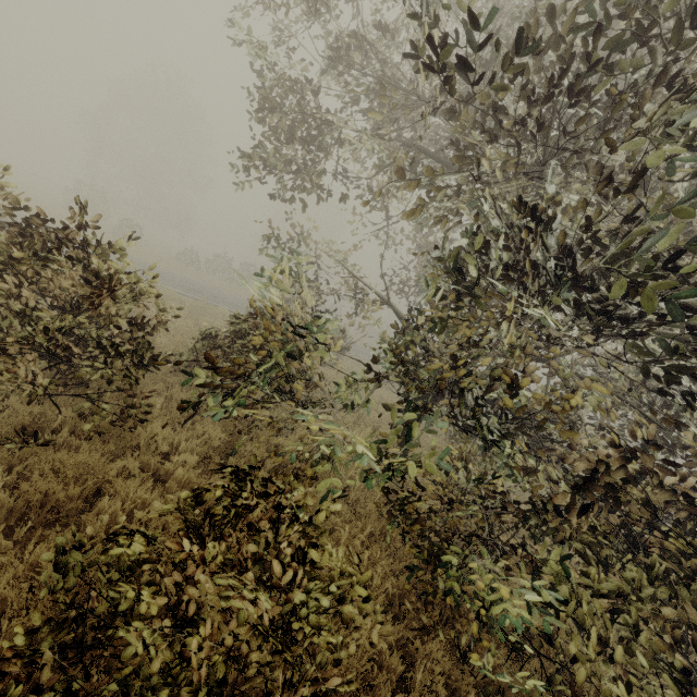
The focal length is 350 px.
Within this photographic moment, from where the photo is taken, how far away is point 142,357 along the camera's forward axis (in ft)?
14.1

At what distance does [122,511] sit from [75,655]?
2.19m

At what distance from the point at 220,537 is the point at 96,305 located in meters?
2.97

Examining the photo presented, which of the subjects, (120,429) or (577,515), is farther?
(120,429)

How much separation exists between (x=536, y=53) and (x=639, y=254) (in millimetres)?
1741

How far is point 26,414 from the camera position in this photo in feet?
14.8

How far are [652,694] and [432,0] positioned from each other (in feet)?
22.9

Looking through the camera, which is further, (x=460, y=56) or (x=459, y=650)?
(x=459, y=650)

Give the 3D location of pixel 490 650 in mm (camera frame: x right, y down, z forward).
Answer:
(1388, 2952, 3404)

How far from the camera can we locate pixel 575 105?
262 cm

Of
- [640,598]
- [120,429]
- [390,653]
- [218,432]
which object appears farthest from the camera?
[218,432]

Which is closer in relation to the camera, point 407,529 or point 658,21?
point 658,21

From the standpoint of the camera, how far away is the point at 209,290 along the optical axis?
22.8 m

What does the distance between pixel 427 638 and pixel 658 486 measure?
3.14 metres

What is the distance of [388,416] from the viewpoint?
43.6 ft

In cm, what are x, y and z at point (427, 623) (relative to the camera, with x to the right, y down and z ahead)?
(91, 315, 400)

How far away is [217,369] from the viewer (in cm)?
307

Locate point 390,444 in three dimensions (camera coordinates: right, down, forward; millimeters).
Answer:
(431, 990, 3580)

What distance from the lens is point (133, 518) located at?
4.19 metres

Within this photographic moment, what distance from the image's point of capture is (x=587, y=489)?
329cm

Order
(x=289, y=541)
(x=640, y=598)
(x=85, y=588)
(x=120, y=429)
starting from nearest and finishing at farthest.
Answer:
(x=289, y=541) → (x=640, y=598) → (x=85, y=588) → (x=120, y=429)
